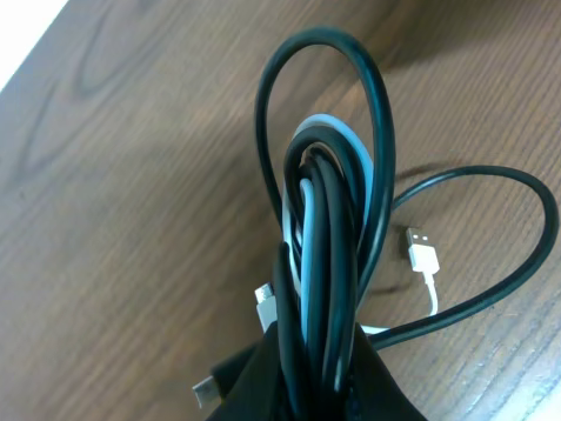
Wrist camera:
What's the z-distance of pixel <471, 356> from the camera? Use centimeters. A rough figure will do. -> 19 cm
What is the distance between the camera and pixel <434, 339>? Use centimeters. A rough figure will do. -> 20 cm
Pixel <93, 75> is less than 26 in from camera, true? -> Yes
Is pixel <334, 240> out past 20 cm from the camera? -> No
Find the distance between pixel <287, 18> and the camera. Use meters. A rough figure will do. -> 0.30 m
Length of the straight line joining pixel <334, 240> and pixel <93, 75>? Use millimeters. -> 363 mm
